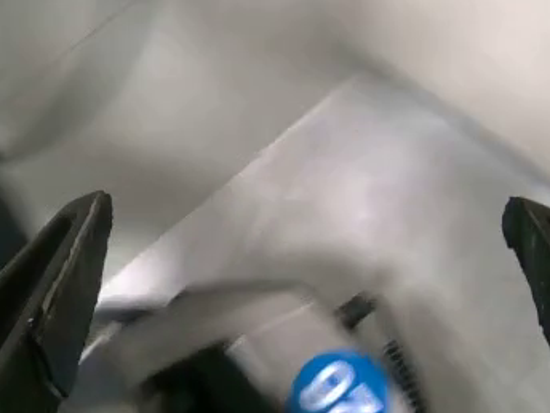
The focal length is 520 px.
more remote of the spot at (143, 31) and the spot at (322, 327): spot at (143, 31)
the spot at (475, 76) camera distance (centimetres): 64
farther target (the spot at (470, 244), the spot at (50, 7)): spot at (470, 244)
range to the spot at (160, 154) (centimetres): 79
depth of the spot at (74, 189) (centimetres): 72
